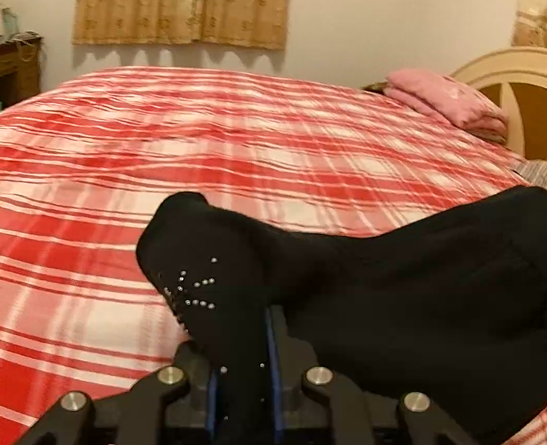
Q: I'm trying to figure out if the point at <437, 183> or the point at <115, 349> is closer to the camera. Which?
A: point at <115, 349>
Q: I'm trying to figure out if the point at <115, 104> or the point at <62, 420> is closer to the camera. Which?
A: point at <62, 420>
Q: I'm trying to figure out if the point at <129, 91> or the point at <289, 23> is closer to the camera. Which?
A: point at <129, 91>
